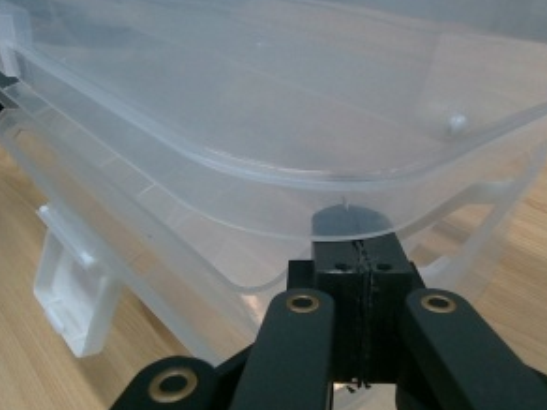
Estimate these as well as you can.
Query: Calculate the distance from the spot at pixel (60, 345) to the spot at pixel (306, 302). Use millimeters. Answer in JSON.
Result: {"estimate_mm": 264}
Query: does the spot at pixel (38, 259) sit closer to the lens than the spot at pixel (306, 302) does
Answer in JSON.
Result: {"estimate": false}
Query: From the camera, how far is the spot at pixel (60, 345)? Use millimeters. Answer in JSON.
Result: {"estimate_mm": 283}
